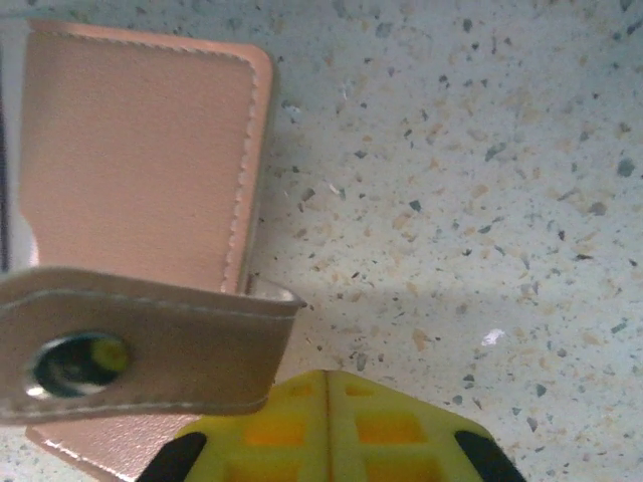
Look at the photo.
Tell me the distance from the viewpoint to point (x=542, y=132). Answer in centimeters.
8.7 centimeters
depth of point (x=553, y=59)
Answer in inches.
3.3 inches
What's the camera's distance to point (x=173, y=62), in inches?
3.2 inches
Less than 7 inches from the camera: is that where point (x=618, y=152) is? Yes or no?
yes
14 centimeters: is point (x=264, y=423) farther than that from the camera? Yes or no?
no
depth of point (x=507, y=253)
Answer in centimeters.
9.4 centimeters
